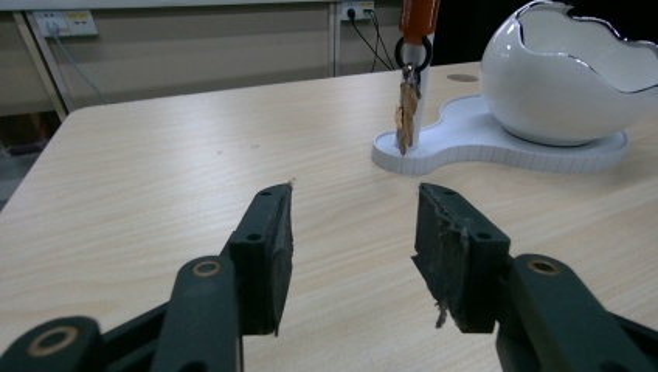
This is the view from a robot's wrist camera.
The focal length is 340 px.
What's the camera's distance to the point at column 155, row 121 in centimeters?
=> 37.2 cm
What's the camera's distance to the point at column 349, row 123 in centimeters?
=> 36.9 cm
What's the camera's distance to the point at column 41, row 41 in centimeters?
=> 119.7 cm
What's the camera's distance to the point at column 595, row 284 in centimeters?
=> 17.6 cm
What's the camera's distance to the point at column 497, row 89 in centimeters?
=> 27.9 cm
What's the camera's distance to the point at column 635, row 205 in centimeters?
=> 23.8 cm
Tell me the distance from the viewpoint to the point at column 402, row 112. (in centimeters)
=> 25.5 cm
